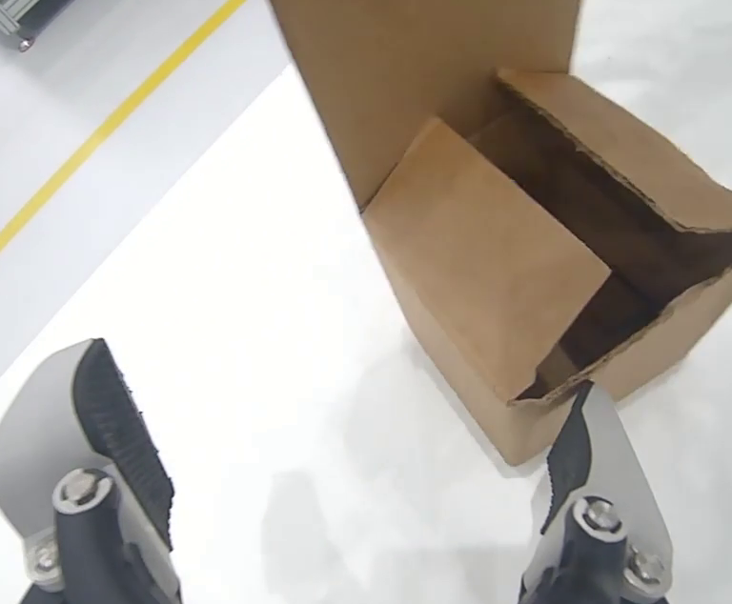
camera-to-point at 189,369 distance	0.249 m
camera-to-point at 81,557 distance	0.064 m
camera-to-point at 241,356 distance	0.243 m
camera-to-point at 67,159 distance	1.627 m
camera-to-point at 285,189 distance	0.290 m
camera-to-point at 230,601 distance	0.184 m
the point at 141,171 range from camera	1.463 m
